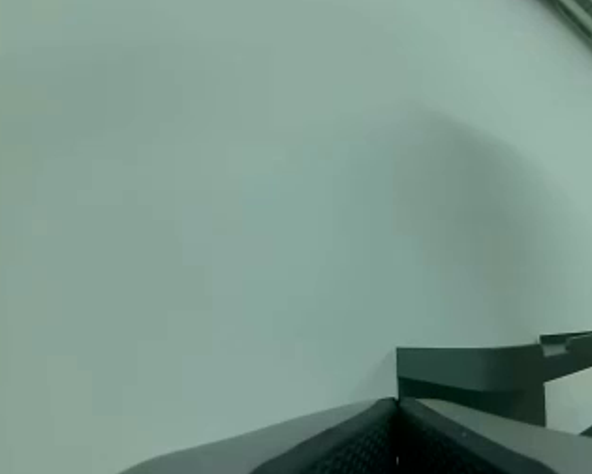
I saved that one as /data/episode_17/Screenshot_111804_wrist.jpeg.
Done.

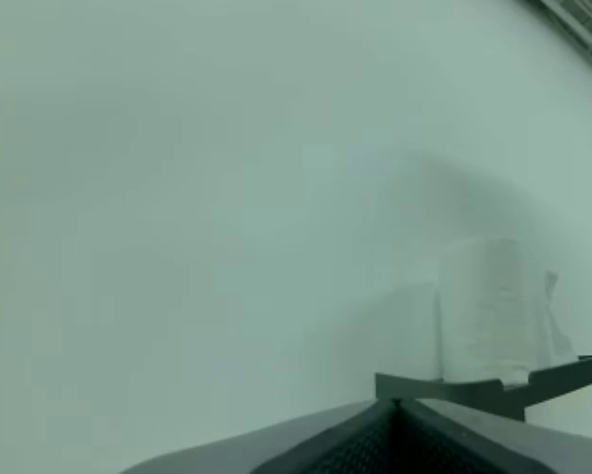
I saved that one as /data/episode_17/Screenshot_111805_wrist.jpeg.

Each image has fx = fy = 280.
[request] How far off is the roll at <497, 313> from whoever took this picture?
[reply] The z-distance from the camera to the roll at <497, 313> is 15.6 cm.
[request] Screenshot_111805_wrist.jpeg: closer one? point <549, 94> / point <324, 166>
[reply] In the depth comparison of point <549, 94> and point <324, 166>, the closer one is point <324, 166>.
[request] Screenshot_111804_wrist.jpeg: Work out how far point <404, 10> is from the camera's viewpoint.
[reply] The estimated depth of point <404, 10> from the camera is 33.1 cm.
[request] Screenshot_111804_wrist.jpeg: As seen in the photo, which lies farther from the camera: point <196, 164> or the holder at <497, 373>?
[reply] Comparing point <196, 164> with the holder at <497, 373>, the object at greater depth is point <196, 164>.
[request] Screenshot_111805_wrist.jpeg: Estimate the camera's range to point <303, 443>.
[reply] From where the picture was taken, point <303, 443> is about 6.9 cm away.
